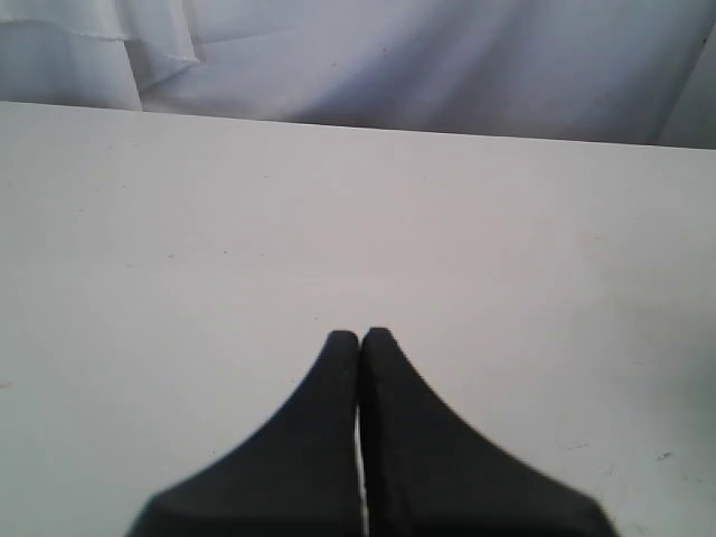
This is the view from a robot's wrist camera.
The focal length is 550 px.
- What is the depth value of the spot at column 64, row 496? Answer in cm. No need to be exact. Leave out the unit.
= 28
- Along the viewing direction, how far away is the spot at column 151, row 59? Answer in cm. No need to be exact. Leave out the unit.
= 82
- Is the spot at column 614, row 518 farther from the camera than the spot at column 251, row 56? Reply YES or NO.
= NO
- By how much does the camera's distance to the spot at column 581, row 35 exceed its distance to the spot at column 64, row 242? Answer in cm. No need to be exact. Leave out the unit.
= 35
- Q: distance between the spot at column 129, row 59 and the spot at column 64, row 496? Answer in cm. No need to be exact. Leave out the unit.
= 69
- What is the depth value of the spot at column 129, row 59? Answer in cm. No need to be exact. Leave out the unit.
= 81
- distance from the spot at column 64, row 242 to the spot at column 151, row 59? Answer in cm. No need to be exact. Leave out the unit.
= 46
